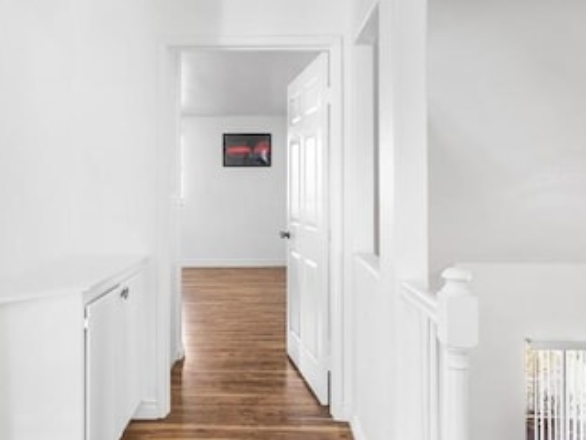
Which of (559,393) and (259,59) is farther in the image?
(259,59)

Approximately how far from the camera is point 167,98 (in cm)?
279

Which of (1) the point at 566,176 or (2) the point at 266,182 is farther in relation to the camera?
(2) the point at 266,182

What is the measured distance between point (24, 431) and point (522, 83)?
2.41 m

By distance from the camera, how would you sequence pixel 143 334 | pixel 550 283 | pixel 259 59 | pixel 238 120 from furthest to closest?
pixel 238 120 > pixel 259 59 > pixel 550 283 > pixel 143 334

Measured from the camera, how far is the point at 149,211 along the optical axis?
2826 millimetres

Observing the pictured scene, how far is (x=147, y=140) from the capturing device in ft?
9.18

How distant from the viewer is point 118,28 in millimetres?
2763

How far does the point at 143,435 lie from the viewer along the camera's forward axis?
2.69 meters

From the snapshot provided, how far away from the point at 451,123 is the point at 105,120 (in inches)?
69.7

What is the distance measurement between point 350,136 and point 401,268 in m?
1.11

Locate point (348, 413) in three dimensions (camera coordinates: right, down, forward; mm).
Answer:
(279, 993, 2882)

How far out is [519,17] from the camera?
2.21 m

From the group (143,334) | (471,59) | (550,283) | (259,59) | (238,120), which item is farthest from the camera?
(238,120)

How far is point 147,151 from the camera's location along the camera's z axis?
280 cm

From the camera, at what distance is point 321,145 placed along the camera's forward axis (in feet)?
9.74

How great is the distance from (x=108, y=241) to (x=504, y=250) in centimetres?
247

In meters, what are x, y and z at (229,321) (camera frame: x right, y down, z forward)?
(-0.57, 0.89, 4.80)

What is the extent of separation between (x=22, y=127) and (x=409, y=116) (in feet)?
5.50

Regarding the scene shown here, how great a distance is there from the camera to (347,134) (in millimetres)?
2800

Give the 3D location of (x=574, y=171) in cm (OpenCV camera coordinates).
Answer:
(143, -26, 286)

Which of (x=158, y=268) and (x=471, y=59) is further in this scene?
(x=158, y=268)

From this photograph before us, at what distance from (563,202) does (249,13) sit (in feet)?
6.59
